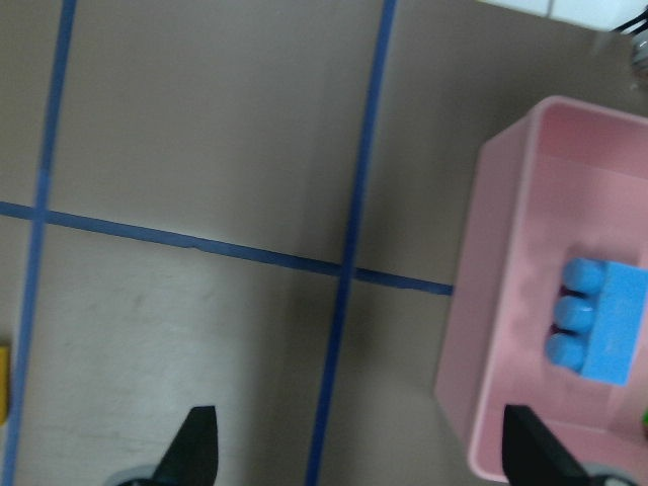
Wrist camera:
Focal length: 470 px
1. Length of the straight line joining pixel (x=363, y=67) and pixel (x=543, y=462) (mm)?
327 millimeters
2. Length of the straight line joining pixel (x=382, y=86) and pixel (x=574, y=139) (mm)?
150 millimeters
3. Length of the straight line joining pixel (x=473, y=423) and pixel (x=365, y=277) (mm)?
138 millimeters
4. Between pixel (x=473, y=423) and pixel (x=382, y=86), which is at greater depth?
pixel (x=382, y=86)
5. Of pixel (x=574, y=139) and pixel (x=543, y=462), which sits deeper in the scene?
pixel (x=574, y=139)
